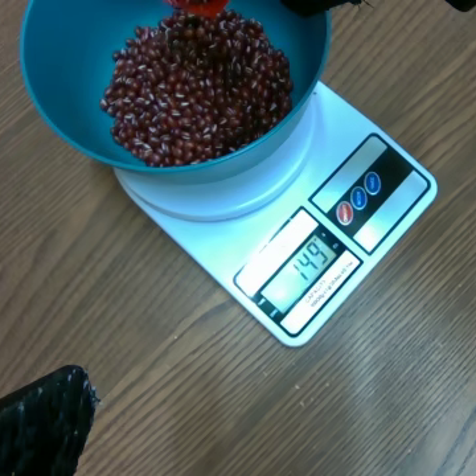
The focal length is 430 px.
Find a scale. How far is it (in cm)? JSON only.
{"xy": [290, 229], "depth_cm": 28.2}
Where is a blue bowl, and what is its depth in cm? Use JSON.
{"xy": [76, 31], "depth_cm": 25.7}
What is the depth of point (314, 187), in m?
0.288
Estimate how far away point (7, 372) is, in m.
0.285
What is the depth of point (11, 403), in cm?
7.2
